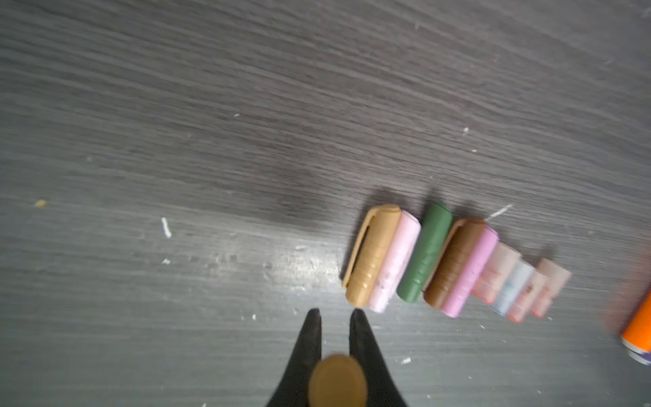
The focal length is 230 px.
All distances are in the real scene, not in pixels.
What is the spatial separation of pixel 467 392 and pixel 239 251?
0.218 m

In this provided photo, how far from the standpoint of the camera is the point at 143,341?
0.128 m

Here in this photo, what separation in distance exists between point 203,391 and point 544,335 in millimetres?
259

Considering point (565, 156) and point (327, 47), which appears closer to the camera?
point (327, 47)

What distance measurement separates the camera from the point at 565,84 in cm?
12.6

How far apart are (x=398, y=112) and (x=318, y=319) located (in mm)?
96

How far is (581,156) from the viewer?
0.142 meters

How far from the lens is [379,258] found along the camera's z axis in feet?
0.406

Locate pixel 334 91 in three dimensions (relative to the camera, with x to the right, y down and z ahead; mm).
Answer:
(1, -46, 108)

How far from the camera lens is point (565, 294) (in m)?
0.177

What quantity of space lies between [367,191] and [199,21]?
0.102 metres

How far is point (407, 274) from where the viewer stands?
0.133 metres

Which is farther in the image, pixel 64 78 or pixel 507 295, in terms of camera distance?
pixel 507 295

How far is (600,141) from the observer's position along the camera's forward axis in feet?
0.463

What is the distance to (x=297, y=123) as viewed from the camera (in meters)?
0.109

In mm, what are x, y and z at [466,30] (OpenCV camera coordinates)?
(64, -74, 109)
